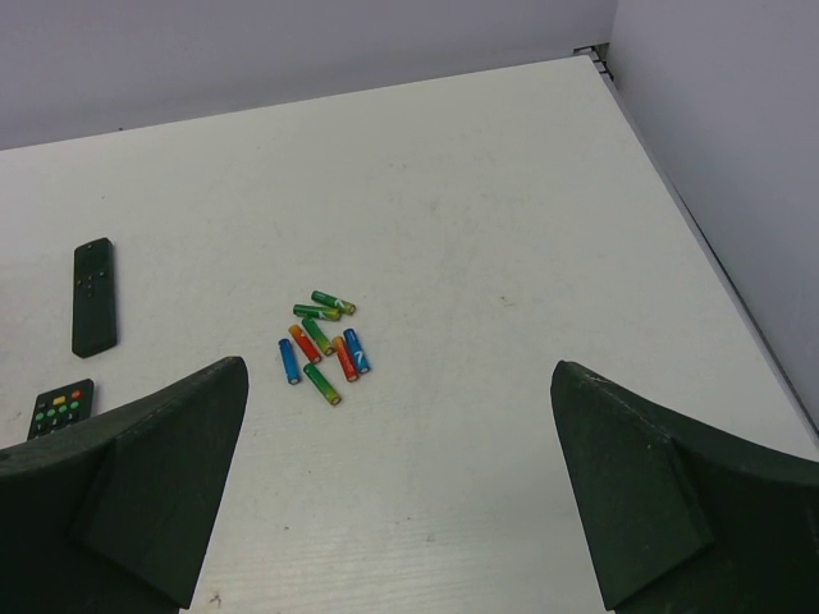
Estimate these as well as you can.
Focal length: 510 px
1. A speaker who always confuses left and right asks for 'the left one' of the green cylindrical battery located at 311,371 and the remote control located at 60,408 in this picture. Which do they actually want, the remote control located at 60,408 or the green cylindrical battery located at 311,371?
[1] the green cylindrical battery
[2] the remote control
[1]
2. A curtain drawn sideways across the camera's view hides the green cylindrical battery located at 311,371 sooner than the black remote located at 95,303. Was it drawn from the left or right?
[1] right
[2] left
[1]
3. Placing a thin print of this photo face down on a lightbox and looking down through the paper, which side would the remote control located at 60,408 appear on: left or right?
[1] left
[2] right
[2]
